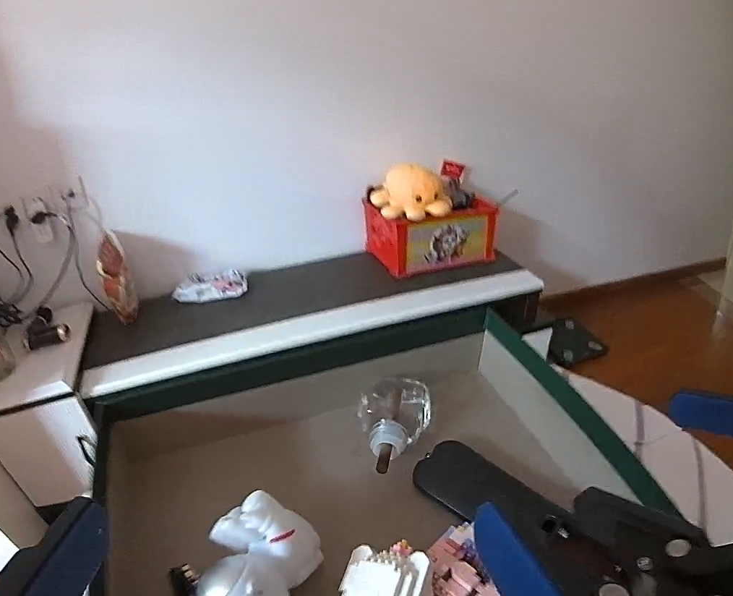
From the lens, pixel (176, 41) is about 87.7 cm away.
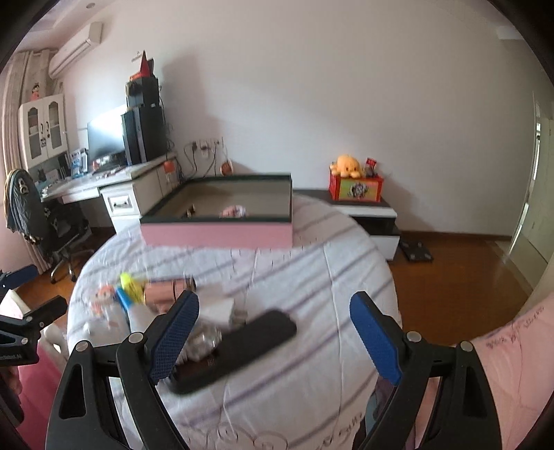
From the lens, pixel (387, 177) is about 134.6 cm away.
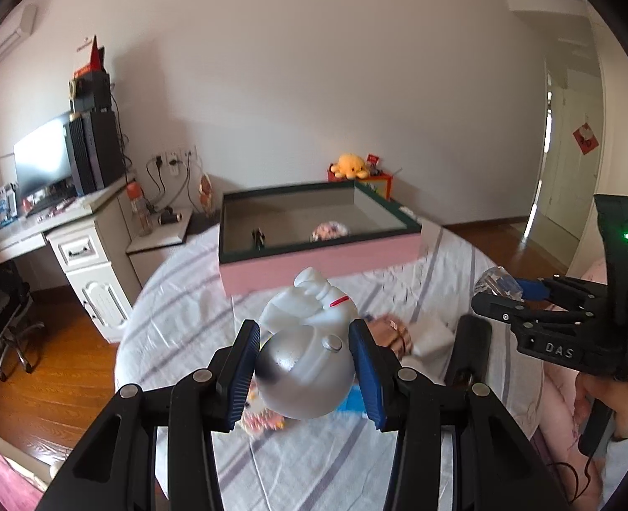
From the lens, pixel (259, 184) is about 136.8 cm away.
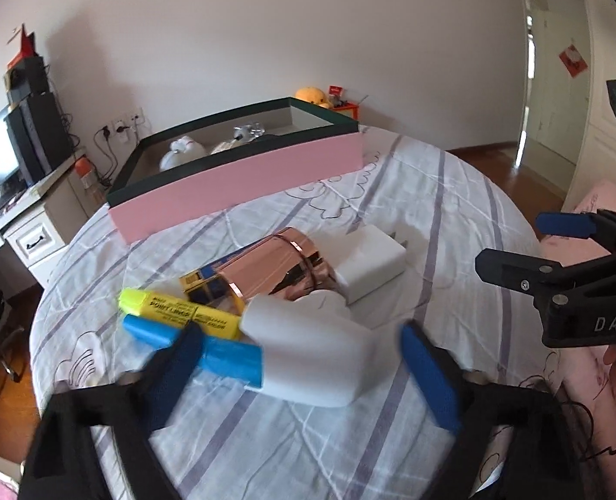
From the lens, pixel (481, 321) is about 13.2 cm away.
